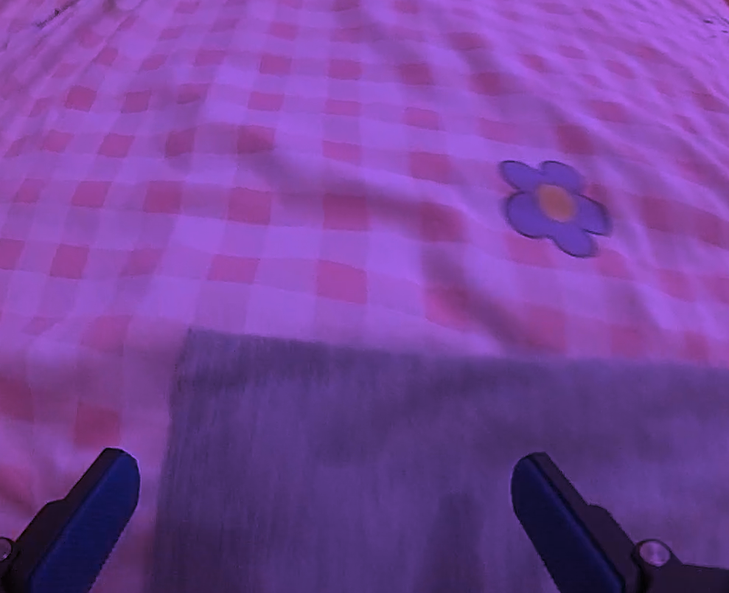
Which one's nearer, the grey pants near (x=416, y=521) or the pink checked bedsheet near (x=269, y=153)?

The grey pants.

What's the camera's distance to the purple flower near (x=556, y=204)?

176 mm.

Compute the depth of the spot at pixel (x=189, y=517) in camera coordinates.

112 mm.

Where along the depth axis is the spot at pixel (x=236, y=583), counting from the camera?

104 mm.

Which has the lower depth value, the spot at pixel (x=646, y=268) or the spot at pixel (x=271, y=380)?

The spot at pixel (x=271, y=380).

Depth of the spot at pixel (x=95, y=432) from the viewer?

121 mm.

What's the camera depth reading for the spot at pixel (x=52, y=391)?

122 mm.

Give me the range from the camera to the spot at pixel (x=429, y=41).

223 mm.

